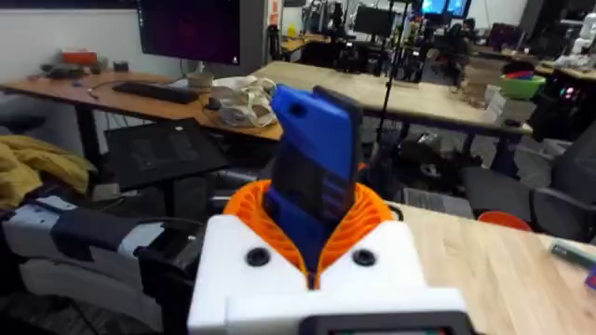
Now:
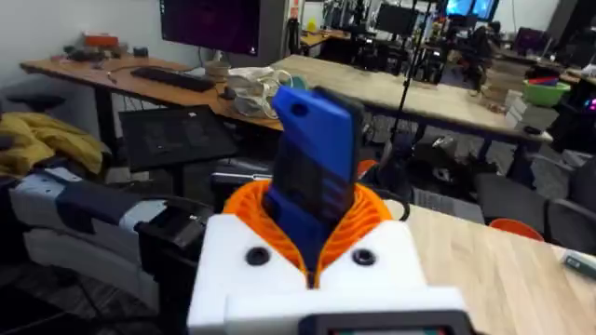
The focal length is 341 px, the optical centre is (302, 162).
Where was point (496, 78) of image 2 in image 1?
[474, 74]
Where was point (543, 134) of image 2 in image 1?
[523, 126]
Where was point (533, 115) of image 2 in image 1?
[512, 109]
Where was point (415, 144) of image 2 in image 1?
[401, 142]
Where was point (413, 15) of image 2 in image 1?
[390, 16]
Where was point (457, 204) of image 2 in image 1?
[446, 200]
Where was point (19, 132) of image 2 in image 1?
[1, 156]
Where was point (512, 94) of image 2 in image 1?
[491, 88]
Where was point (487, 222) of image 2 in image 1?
[476, 217]
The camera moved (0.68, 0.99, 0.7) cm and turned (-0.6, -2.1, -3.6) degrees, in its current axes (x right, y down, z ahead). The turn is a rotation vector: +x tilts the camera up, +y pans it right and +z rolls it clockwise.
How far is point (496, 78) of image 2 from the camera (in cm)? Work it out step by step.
Match in image 1: (474, 74)
Lens distortion: small
Corrected for the turn = (474, 74) rotated by (0.6, 2.1, 3.6) degrees = (496, 80)
Shift in y = 80 − 78 = 2 px, too small to triangulate
Depth by eye ≈ 243.1 cm
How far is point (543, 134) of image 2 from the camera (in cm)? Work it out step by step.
Match in image 1: (523, 126)
Lens distortion: small
Corrected for the turn = (523, 126) rotated by (0.6, 2.1, 3.6) degrees = (543, 136)
Shift in y = 136 − 134 = 2 px, too small to triangulate
Depth by eye ≈ 206.5 cm
